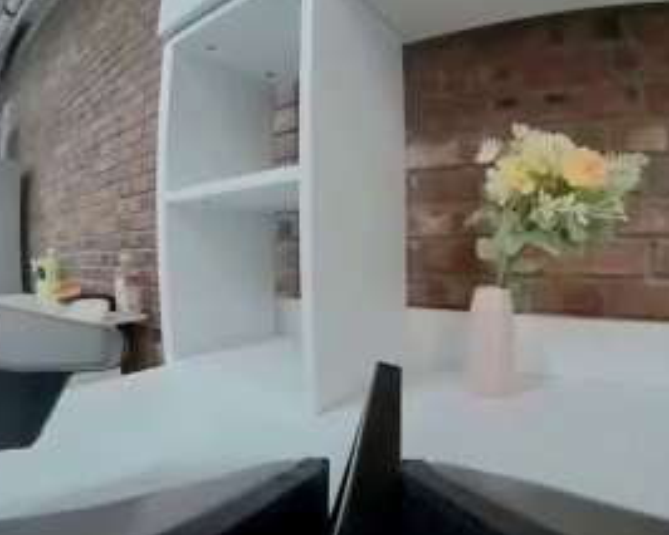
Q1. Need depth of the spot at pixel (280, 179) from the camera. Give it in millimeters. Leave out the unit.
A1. 380

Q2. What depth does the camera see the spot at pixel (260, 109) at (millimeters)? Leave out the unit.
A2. 657

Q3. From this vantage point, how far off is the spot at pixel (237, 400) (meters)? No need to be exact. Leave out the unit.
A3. 0.41

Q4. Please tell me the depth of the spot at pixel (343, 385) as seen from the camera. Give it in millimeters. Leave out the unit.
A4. 408

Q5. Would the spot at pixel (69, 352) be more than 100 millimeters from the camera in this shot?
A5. Yes.

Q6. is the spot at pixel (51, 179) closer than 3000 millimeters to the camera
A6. Yes.

